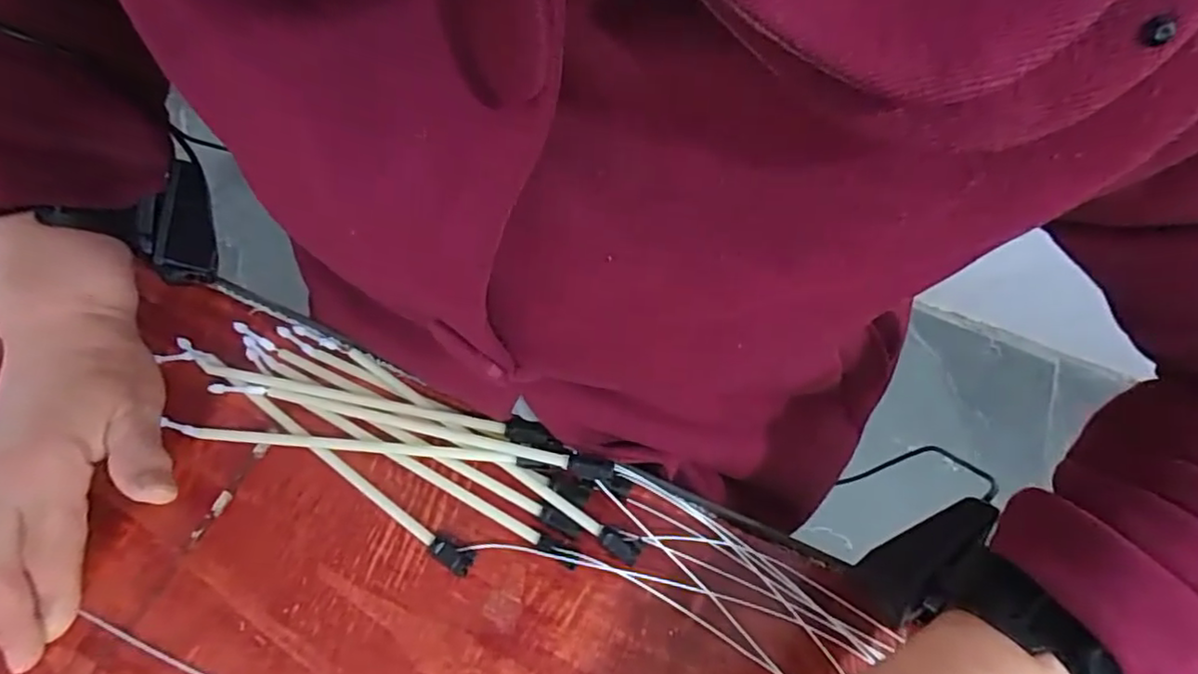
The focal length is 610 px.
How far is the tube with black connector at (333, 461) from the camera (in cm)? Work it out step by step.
Edges: (178, 343), (470, 567)
Physical size ≈ 20.2 cm
Size in pixels = √((470 − 178)² + (567 − 343)²) = 368 px
Depth = focal length × physical size / size in pixels = 610 × 20.2 / 368 = 33.5 cm
